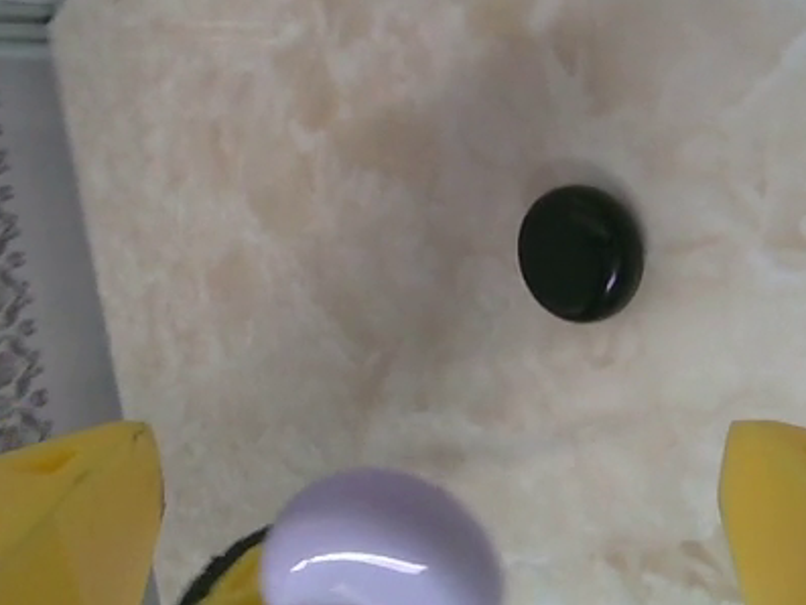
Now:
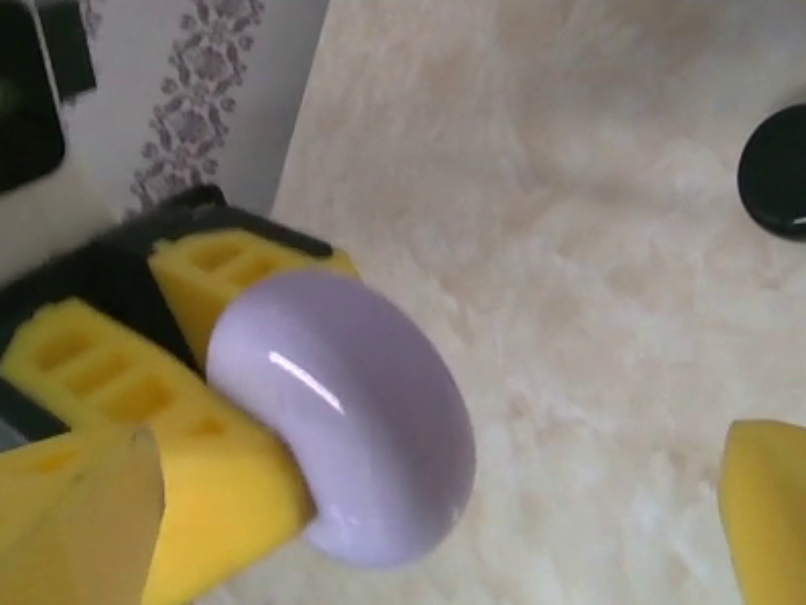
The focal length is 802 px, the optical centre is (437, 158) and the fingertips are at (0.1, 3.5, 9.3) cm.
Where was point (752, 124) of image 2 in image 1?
[516, 224]
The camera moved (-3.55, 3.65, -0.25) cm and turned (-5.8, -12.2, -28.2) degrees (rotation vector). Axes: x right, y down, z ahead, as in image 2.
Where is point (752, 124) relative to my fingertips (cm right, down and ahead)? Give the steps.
In image 1: (516, 224)
Lens distortion: small
With the camera's turn undone = (516, 224) rotated by (5.8, 12.2, 28.2) degrees = (664, 219)
Shift in y = 219 − 124 = 95 px
Pixels from centre = 219 − 158 = 61 px
Depth = (focal length × move down − pixels from centre × move ahead) / shift = (802 × 3.65 − 61 × (-0.25)) / 95 = (2927.3 − (-15.25)) / 95 = 2942.55 / 95 = 31.0 cm
Right of the camera = (x − centre x) × depth / focal length = (752 − 437) × 31.0 / 802 = 12.2 cm
Down from the camera = (y − centre y) × depth / focal length = (124 − 158) × 31.0 / 802 = -1.3 cm
Offset = (right, down, depth) − fingertips = (12.2, -1.3, 31.0) − (0.1, 3.5, 9.3) = (12.1, -4.8, 21.7) cm
Between the fingers? no
